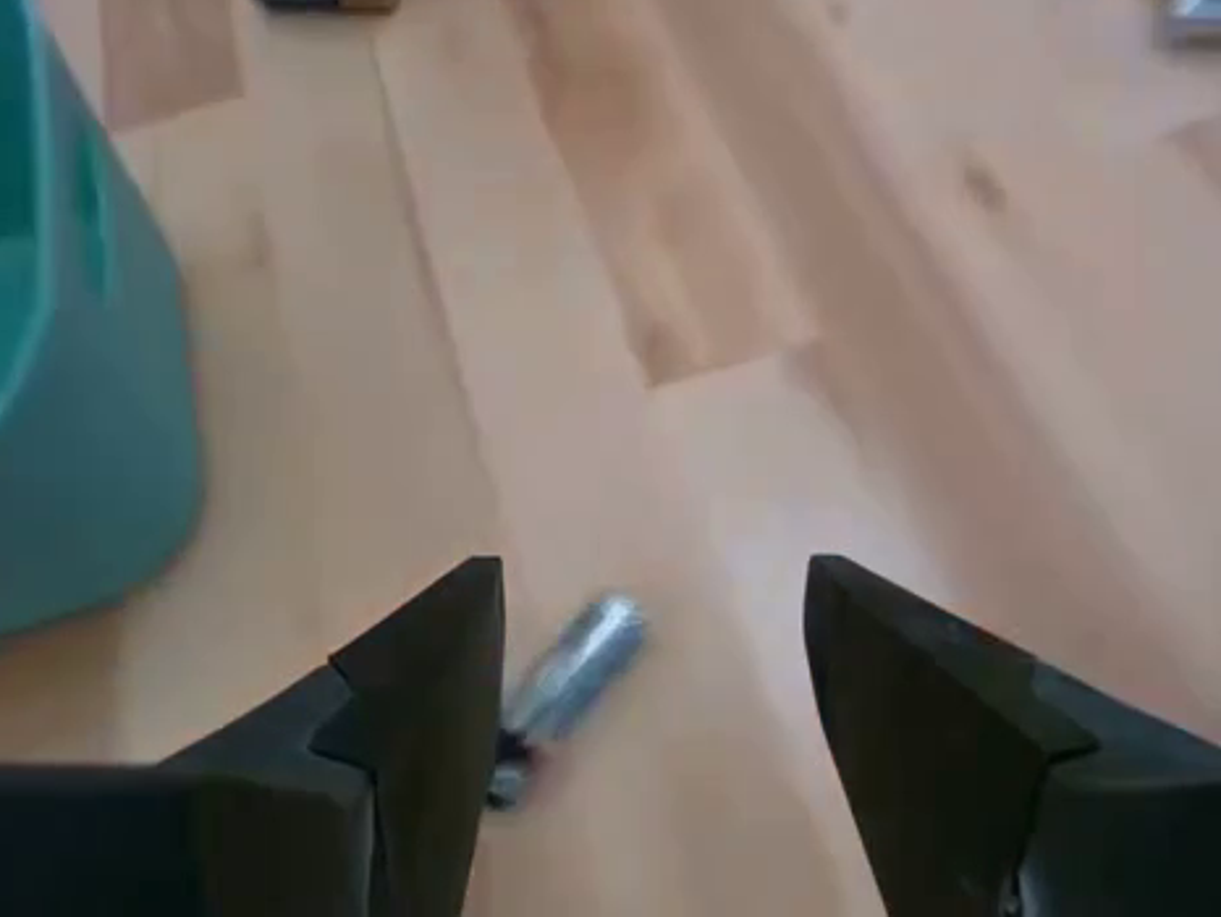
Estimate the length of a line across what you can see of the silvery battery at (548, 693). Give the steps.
Physical size ≈ 1.5 cm
Edge pixels: (525, 674), (580, 720)
Size in pixels = √((580 − 525)² + (720 − 674)²) = 72 px
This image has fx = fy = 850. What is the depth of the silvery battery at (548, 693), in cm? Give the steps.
Distance from the camera = focal length × physical size / size in pixels = 850 × 1.5 / 72 = 17.7 cm
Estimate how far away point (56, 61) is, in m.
0.17
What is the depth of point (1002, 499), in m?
0.18
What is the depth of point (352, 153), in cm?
25.4
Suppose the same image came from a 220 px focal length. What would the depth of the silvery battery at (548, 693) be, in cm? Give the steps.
Distance from the camera = focal length × physical size / size in pixels = 220 × 1.5 / 72 = 4.6 cm
